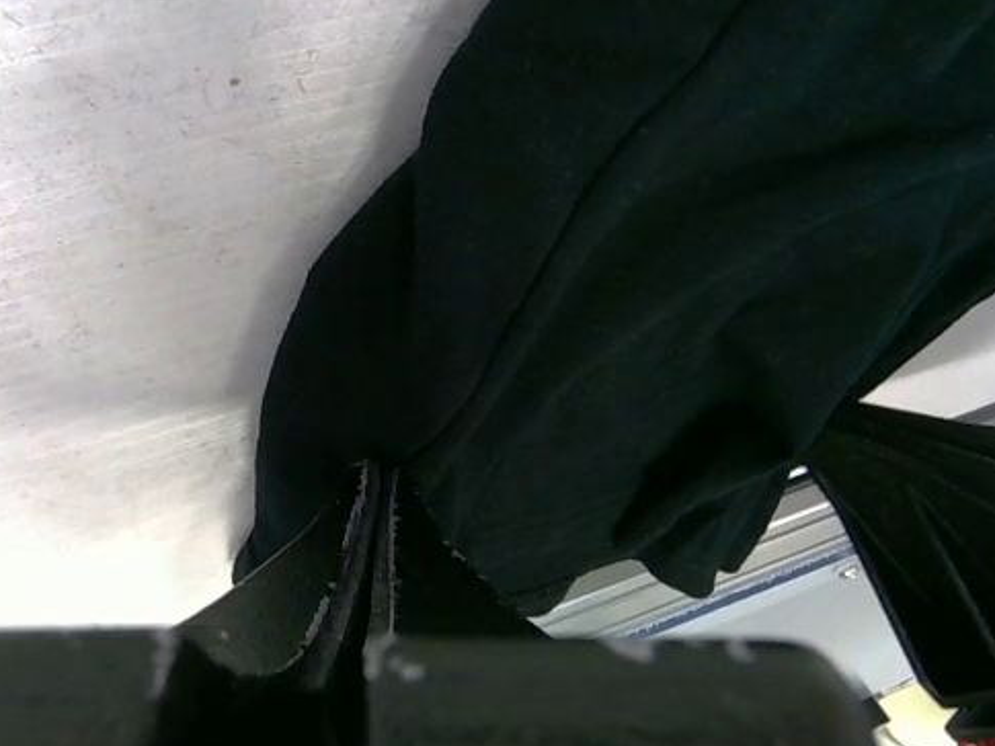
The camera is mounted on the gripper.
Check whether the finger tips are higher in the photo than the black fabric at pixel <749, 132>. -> nope
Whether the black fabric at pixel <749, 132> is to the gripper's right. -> yep
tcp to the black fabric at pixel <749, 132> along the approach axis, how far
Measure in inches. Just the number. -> 1.4
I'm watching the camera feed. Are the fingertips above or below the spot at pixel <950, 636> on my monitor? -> above
